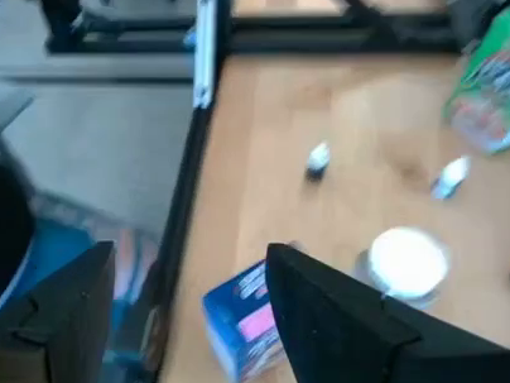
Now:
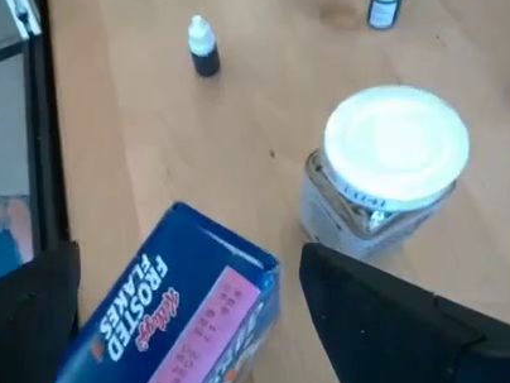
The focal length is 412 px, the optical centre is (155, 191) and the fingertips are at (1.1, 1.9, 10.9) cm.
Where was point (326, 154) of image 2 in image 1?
[370, 252]
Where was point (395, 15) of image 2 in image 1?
[449, 196]
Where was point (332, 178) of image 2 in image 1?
[368, 266]
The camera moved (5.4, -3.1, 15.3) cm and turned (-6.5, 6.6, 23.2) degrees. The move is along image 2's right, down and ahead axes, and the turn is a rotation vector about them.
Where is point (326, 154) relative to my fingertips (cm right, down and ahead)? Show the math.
Match in image 1: (370, 252)
Lens distortion: small, but the point shifts too little to triangulate reliably
Depth by eye ≈ 14.7 cm
Right of the camera = (x - centre x) * depth / focal length = (326 - 155) * 14.7 / 412 = 6.1 cm
Down from the camera = (y - centre y) * depth / focal length = (154 - 191) * 14.7 / 412 = -1.3 cm
From the fingertips = (right, down, depth) - fingertips = (6.1, -1.3, 14.7) - (1.1, 1.9, 10.9) = (5.0, -3.2, 3.8) cm
Is that point where the fingertips would close? no
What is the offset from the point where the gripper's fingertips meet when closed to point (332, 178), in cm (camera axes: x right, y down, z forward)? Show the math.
Match in image 1: (368, 266)
Lens distortion: small
With the camera's turn undone = (368, 266) rotated by (6.5, -6.6, -23.2) degrees = (314, 142)
Parallax in y = 142 - 178 = -36 px
Pixels from centre = 142 - 191 = -49 px
Depth = (focal length * move down - pixels from centre * move ahead) / parallax = (412 * (-3.1) - (-49) * 15.3) / (-36) = (-1277.2 - (-749.7)) / (-36) = -527.5 / (-36) = 14.7 cm
Right of the camera = (x - centre x) * depth / focal length = (332 - 155) * 14.7 / 412 = 6.3 cm
Down from the camera = (y - centre y) * depth / focal length = (178 - 191) * 14.7 / 412 = -0.5 cm
From the fingertips = (right, down, depth) - fingertips = (6.3, -0.5, 14.7) - (1.1, 1.9, 10.9) = (5.2, -2.4, 3.8) cm
Is that point where the fingertips would close? no
